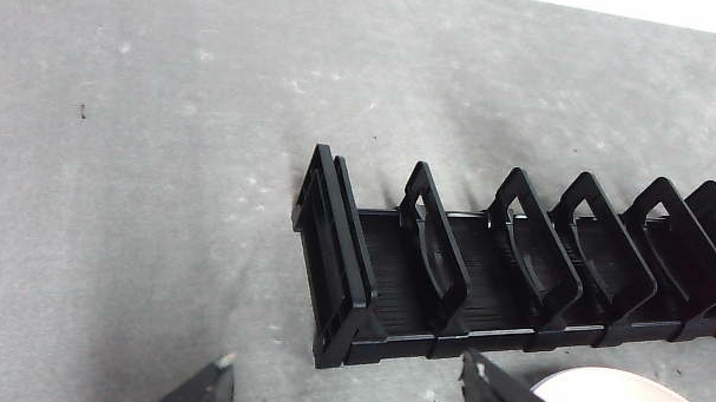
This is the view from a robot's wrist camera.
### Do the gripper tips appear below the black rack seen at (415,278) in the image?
Yes

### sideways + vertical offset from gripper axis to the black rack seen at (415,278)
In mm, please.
Right by 47 mm, down by 92 mm

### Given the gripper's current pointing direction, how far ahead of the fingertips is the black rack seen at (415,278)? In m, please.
Around 0.252 m

